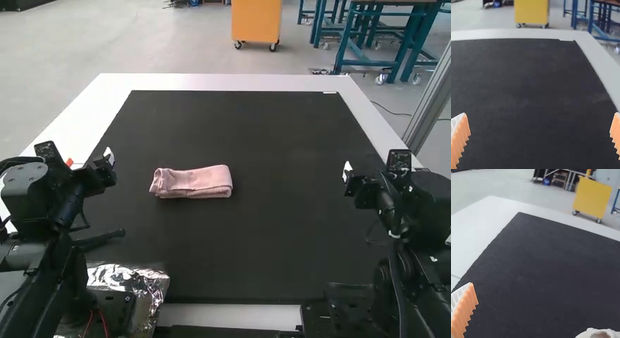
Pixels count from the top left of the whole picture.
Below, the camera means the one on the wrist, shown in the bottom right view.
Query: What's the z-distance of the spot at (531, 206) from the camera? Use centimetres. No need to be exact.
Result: about 105 cm
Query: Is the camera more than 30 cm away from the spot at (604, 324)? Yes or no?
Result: yes
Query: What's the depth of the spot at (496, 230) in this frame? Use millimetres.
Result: about 676 mm
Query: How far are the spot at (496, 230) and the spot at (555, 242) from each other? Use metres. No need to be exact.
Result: about 0.21 m
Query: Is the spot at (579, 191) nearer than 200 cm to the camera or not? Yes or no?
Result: no
